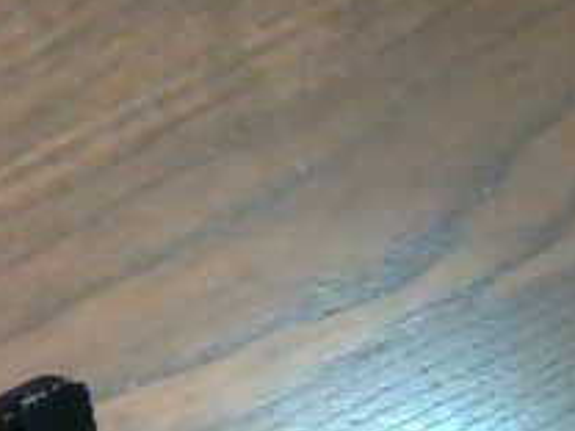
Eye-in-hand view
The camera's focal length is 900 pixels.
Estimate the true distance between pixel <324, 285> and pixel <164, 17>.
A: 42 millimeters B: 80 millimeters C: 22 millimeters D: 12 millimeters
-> B
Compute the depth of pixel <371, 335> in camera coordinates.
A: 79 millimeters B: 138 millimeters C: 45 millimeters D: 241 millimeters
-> D
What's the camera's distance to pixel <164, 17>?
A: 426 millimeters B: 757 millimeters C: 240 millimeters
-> C
